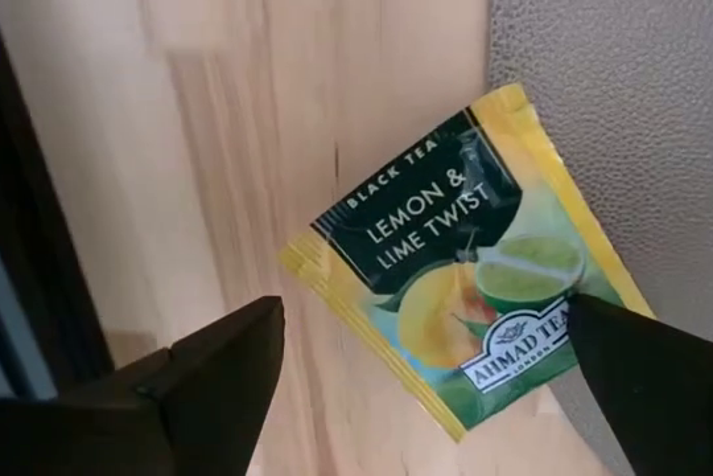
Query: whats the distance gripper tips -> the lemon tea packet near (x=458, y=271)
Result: 0.6 inches.
